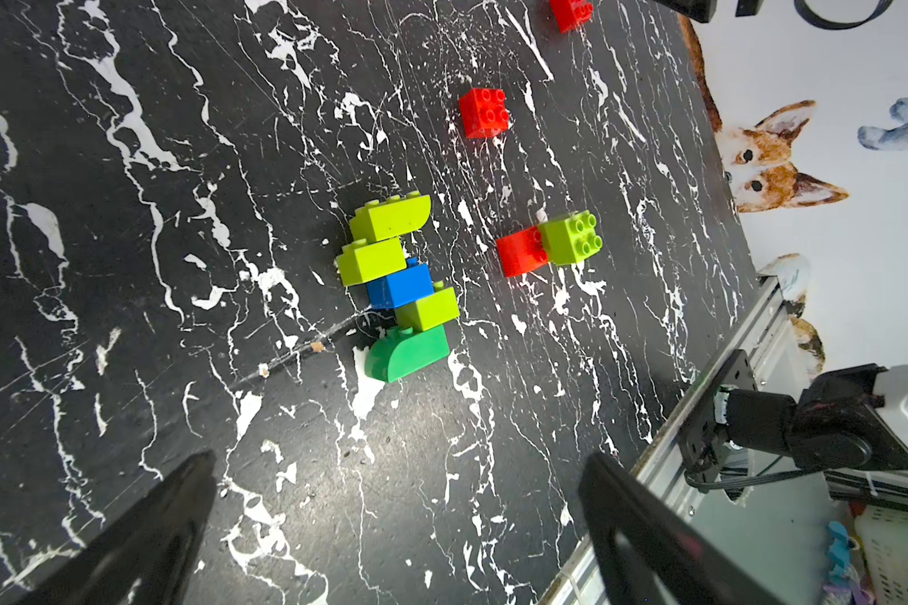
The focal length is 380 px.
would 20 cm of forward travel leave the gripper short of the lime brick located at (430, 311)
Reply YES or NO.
NO
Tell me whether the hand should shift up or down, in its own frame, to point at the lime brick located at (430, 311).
down
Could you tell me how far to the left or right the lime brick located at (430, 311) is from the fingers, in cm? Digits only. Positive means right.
1.9
